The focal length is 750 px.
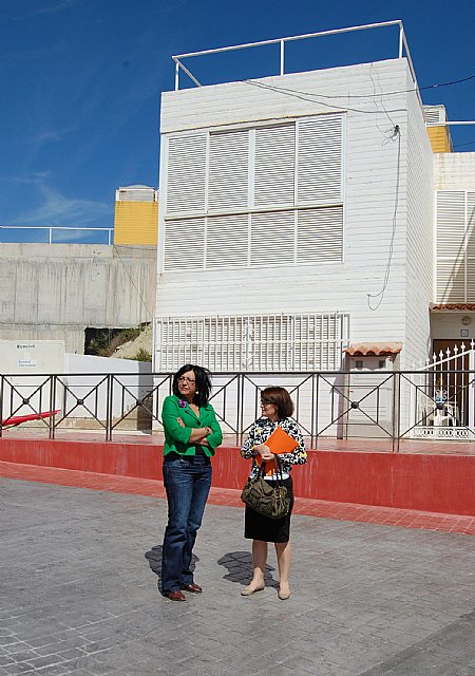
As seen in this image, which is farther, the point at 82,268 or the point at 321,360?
the point at 82,268

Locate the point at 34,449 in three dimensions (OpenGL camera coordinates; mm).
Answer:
(-3376, -1850, -12453)

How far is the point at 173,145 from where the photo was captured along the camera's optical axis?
16.3 metres

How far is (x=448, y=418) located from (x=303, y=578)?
6.09 metres

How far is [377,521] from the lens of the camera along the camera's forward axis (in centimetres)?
881

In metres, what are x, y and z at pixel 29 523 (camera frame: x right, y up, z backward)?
(-2.25, -2.00, -8.08)

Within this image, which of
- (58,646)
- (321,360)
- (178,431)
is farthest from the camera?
(321,360)

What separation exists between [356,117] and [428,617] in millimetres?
11460

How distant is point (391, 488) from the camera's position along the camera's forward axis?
9531mm

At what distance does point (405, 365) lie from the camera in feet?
46.5

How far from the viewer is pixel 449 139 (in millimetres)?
20797

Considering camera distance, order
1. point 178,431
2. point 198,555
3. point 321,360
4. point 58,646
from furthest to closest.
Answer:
point 321,360 > point 198,555 > point 178,431 > point 58,646

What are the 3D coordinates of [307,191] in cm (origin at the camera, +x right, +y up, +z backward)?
(141, 293, -1502)

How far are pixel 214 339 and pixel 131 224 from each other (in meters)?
13.7

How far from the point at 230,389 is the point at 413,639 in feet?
26.9

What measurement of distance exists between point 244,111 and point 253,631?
12.6m

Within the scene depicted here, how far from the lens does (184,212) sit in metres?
16.1

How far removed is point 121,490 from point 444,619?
239 inches

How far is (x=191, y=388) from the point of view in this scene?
577 centimetres

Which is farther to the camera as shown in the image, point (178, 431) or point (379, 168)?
point (379, 168)

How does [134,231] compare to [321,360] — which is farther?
[134,231]

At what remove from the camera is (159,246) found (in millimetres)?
16297

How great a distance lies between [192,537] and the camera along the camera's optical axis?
19.0 feet
